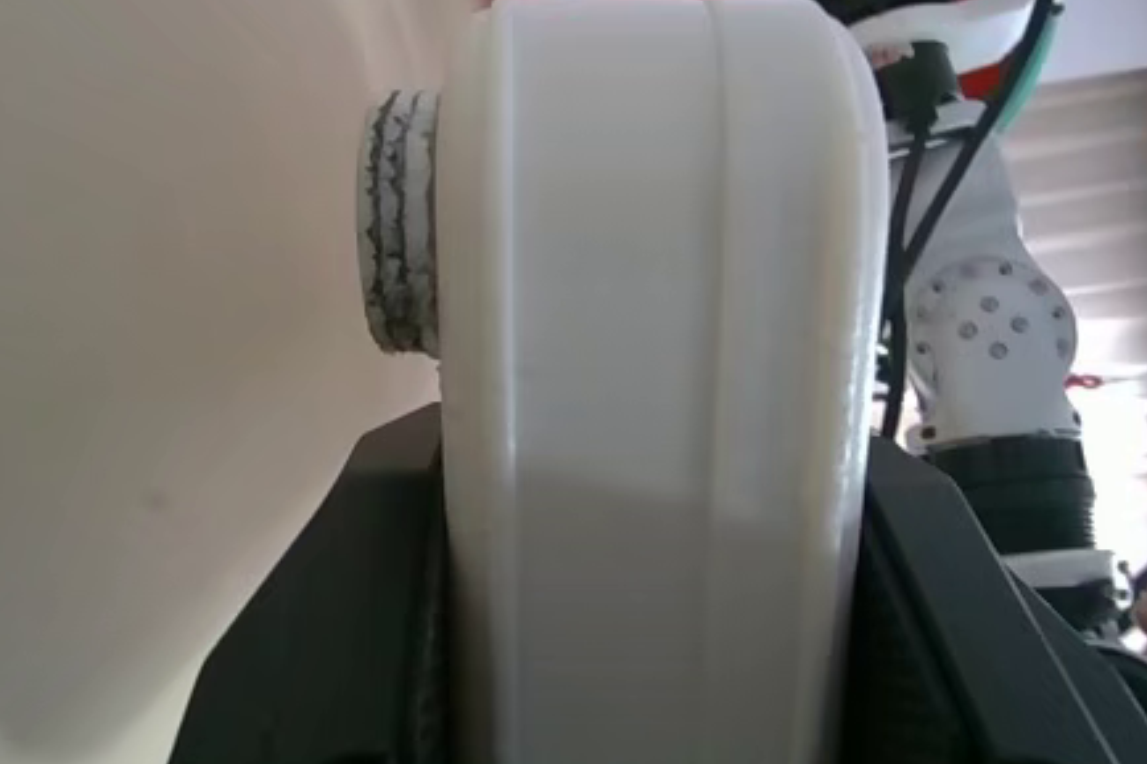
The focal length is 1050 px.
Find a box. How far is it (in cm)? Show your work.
Pixel: (640, 469)
Edges: (447, 494), (862, 494)
Span in pixels = 862 - 447 = 415 px
Real span ~ 2.6 cm
Depth = focal length * real span / span in pixels = 1050 * 2.6 / 415 = 6.6 cm
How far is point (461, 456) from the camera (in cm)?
6.6
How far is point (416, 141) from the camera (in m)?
0.073
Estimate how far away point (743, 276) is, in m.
0.063
